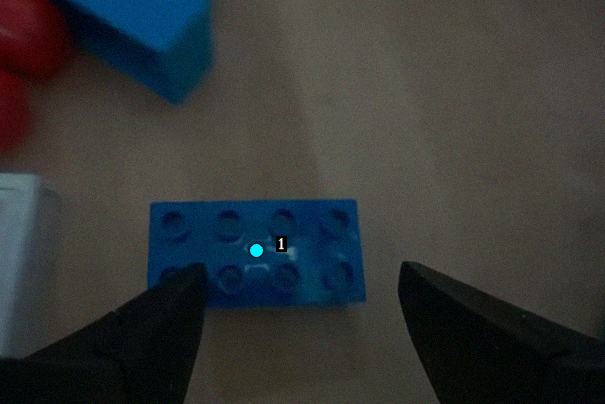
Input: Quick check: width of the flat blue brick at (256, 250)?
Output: 0.031 metres
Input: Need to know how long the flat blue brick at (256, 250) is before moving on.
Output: 0.064 metres
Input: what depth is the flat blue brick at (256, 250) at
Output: 0.115 metres
